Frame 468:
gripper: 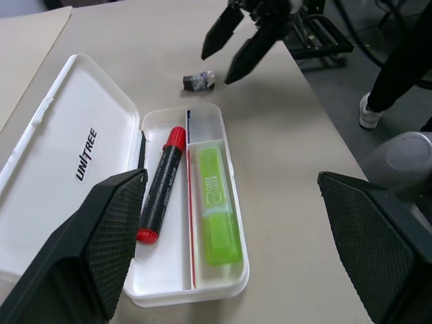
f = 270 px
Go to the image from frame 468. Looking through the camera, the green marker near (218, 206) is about 19.7cm away.
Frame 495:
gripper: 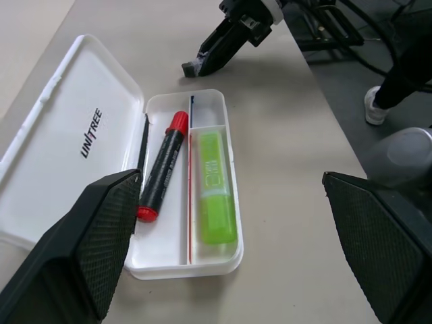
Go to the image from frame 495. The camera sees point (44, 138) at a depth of 16.7cm.
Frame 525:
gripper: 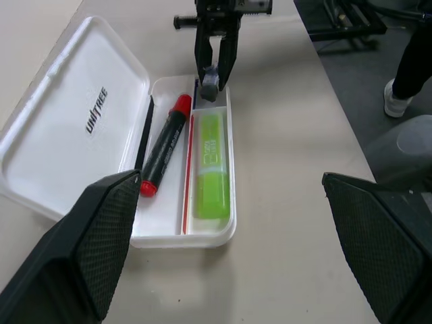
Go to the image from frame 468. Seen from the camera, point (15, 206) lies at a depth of 14.0cm.
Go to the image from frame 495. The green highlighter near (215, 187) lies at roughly 20.6cm from the camera.
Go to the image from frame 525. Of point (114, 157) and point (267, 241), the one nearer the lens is point (267, 241).
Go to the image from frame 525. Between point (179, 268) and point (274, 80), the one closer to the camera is point (179, 268).
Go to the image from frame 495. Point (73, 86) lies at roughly 20.3cm from the camera.
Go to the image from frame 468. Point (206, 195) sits 20.6cm from the camera.
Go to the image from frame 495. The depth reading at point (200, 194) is 21.3cm.
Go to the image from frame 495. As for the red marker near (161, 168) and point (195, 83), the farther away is point (195, 83).
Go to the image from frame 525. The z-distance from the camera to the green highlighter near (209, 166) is 21.3cm.
